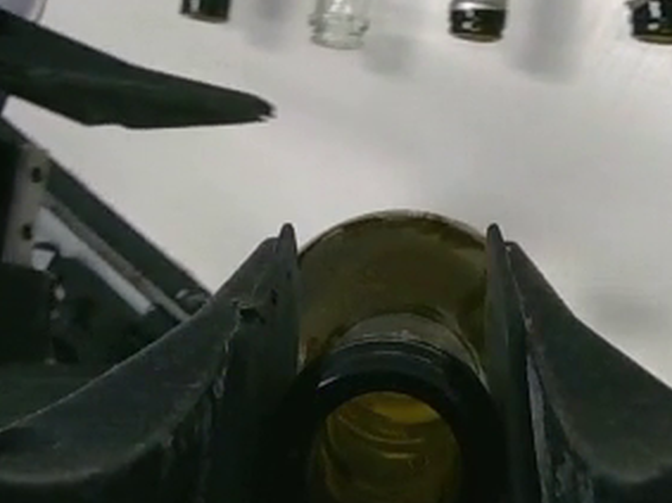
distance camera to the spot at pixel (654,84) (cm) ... 44.6
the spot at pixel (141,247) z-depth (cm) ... 66.2
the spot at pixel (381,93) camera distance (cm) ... 54.3
